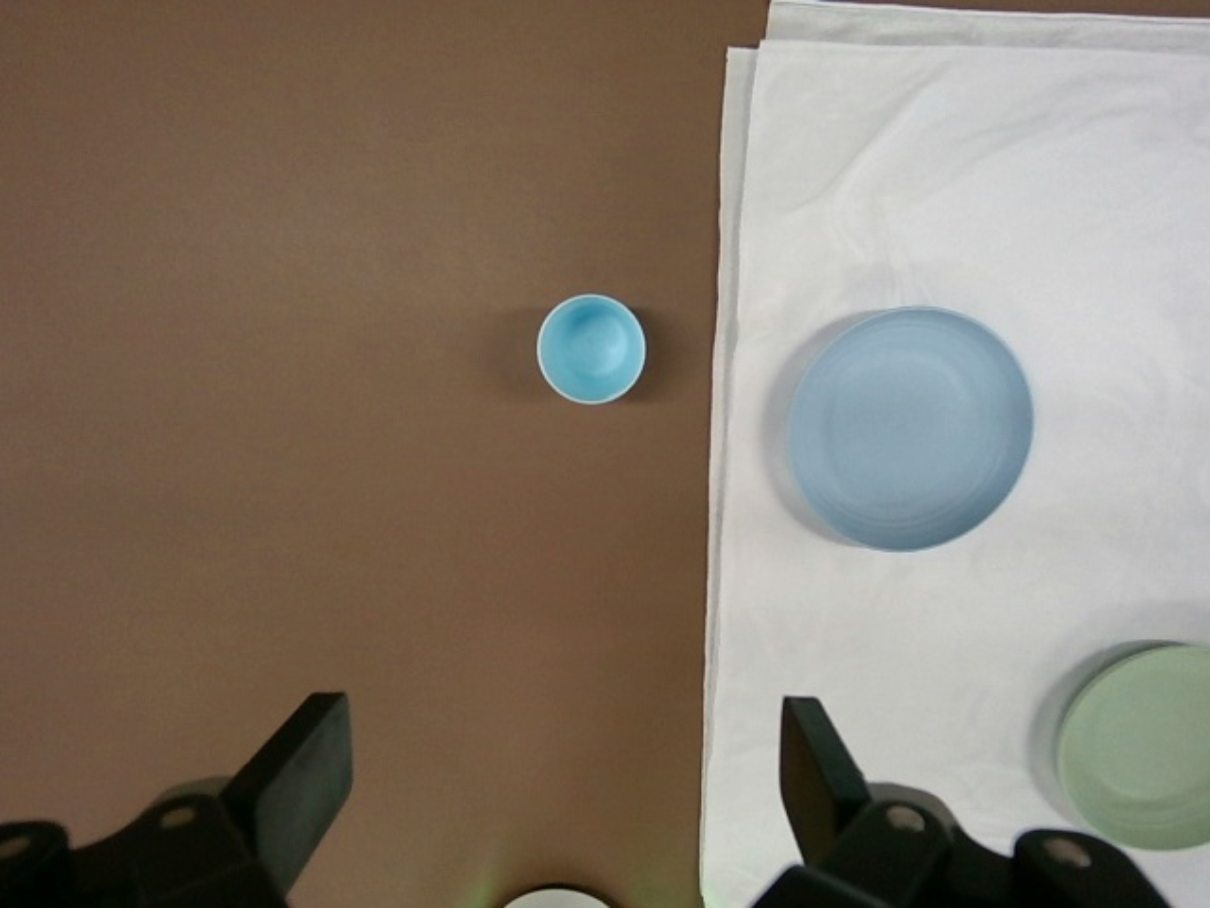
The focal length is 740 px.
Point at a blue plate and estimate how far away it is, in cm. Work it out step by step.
Pixel: (914, 407)
Edges: (821, 517), (999, 339)
Span in pixels = sqrt((999 - 821)^2 + (517 - 339)^2) = 252 px
Physical span: about 20.2 cm
Depth = focal length * physical span / span in pixels = 740 * 20.2 / 252 = 59.3 cm
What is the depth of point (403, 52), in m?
0.555
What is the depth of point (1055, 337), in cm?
59.2
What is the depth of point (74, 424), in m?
0.611
